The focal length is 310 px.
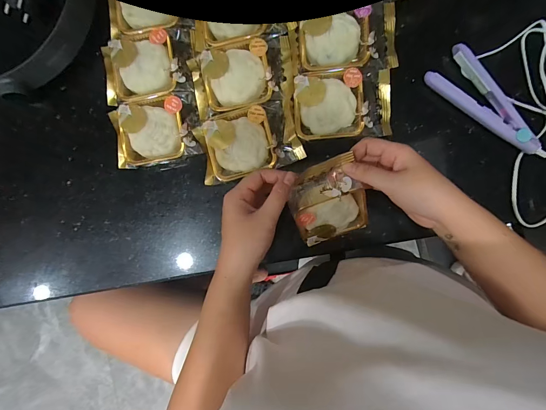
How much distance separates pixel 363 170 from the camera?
1.102 ft

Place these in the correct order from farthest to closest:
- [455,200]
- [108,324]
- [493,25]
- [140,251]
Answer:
[493,25] → [108,324] → [140,251] → [455,200]

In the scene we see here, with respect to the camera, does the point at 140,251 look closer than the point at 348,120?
No

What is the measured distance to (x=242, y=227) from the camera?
32.0 centimetres

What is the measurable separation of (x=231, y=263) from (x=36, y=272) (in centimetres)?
39.2

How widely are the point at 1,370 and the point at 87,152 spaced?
1.468 metres

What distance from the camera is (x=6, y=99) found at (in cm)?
44.1

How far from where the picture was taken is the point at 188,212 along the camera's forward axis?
18.26 inches

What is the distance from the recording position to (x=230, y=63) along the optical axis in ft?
1.372

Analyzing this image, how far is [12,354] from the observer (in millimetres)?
1345

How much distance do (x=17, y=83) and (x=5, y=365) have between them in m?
1.489

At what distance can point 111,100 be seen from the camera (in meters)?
0.447

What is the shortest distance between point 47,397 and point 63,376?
14.8 centimetres

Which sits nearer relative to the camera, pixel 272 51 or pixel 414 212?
pixel 414 212

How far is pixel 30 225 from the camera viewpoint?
0.496 meters

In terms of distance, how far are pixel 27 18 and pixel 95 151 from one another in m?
0.183

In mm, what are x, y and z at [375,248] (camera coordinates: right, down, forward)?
(201, 85, 603)

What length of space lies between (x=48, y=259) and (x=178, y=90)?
0.342 meters

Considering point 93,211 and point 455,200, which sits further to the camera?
point 93,211

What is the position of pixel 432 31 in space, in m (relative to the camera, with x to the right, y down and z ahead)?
(0.420, -0.458, 0.815)

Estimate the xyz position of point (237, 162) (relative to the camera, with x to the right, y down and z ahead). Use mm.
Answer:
(-48, -58, 422)

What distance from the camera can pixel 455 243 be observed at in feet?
1.026

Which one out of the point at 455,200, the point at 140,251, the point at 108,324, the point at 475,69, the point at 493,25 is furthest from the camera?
the point at 493,25
